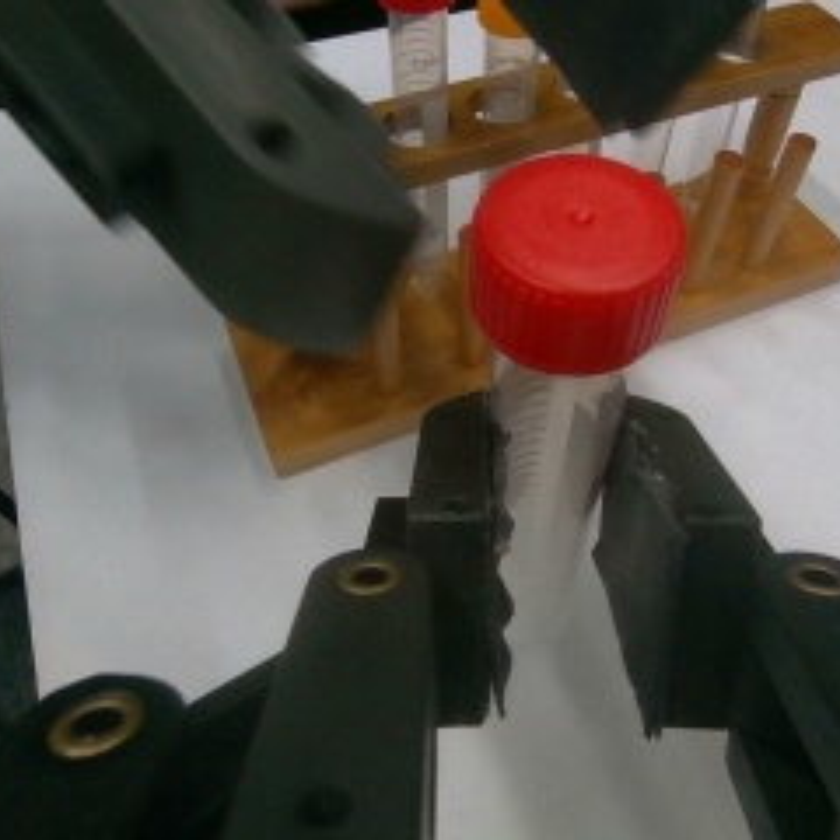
(1) Hey, how wide's the red screw cap?
Solution: 1.6 centimeters.
(2) distance from the red screw cap at (572, 264) to the wooden tube rack at (740, 278)?
A. 12.0 centimeters
B. 25.9 centimeters
C. 121.3 centimeters
D. 56.0 centimeters
Solution: B.
(3) How far is the red screw cap from me, looking through this camera?
A. 5.5 centimeters
B. 19.0 centimeters
C. 3.0 centimeters
D. 10.2 centimeters
Solution: A.
